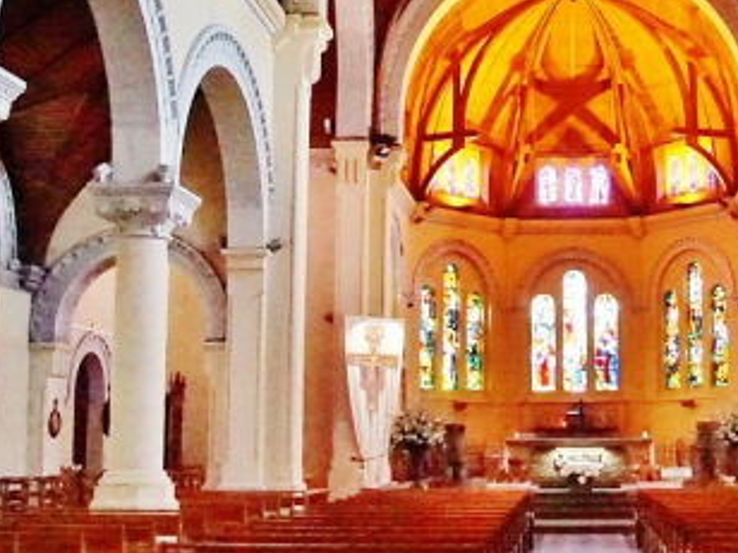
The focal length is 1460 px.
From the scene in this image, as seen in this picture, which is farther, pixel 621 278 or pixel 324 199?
pixel 621 278

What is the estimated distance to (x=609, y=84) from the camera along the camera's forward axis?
1608 inches

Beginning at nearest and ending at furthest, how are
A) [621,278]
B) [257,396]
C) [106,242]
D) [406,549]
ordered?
[406,549], [257,396], [106,242], [621,278]

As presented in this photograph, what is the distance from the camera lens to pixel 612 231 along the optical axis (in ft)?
143

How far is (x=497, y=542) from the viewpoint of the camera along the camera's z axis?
13.8 metres

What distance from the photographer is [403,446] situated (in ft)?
103

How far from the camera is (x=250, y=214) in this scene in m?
21.7

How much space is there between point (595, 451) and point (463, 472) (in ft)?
16.2

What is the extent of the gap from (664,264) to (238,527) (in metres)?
30.3

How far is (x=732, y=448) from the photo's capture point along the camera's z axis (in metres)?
32.1

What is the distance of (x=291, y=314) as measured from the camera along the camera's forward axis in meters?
22.2

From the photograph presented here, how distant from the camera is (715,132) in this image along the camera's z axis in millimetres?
36310

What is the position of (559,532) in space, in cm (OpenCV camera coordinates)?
(366, 492, 2822)

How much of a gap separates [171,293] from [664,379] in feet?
53.8

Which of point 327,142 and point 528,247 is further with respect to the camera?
point 528,247

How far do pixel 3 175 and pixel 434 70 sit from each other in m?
13.8

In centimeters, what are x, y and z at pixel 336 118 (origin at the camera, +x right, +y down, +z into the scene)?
(-65, -321, 2985)

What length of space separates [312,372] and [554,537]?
5682mm

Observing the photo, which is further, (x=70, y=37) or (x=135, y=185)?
(x=70, y=37)

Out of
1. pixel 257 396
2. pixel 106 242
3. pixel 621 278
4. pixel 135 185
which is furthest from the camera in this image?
pixel 621 278

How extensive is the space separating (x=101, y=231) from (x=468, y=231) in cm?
1627

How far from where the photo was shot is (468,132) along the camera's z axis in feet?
121

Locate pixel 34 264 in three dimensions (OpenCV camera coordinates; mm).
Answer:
(-6199, -254, 28494)
